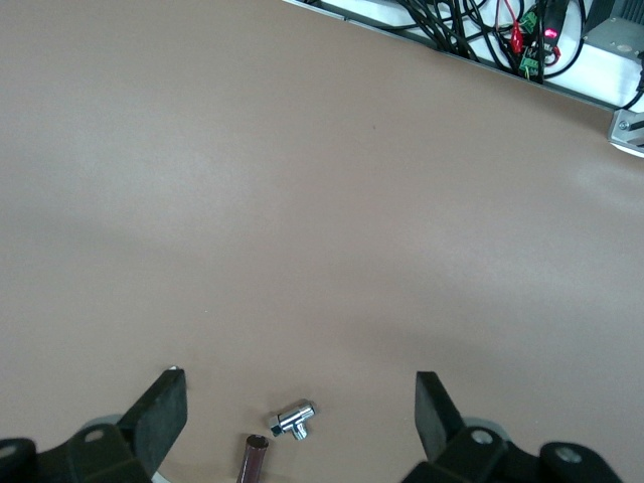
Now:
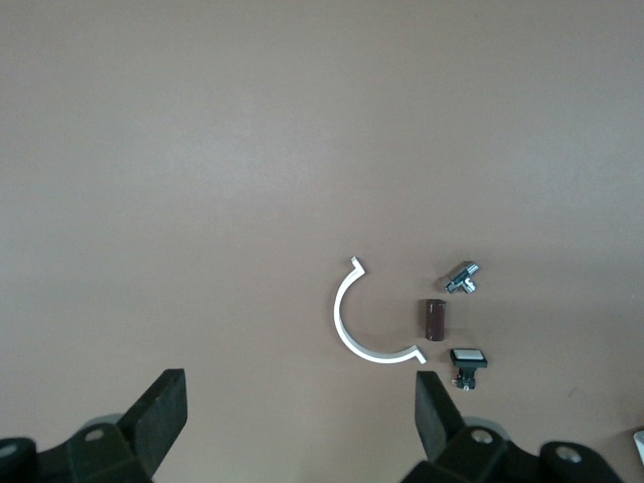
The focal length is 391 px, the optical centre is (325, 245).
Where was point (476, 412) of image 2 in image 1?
out of view
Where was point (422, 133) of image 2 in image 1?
[285, 242]
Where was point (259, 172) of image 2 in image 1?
[80, 238]
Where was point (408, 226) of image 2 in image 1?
[246, 345]
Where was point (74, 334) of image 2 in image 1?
out of view
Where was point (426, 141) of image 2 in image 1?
[288, 252]
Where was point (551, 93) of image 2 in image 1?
[436, 235]
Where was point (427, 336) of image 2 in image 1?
[239, 478]
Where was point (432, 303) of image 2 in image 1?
[251, 445]
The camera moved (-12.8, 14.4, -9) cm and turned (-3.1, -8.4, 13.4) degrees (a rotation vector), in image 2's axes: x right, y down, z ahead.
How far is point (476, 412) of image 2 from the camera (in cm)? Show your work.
Match in image 1: out of view, so can't triangulate
Estimated depth ~ 63.8 cm
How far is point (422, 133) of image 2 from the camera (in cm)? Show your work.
Match in image 1: (285, 242)
Lens distortion: small
With the camera's turn undone = (285, 242) rotated by (3.1, 8.4, -13.4) degrees = (340, 224)
Parallax in y = 224 - 133 = 91 px
Pixels from centre = 224 - 245 = -21 px
Depth = (focal length * move down - pixels from centre * move ahead) / parallax = (391 * 14.4 - (-21) * (-9)) / 91 = (5630.4 - 189) / 91 = 5441.4 / 91 = 59.8 cm
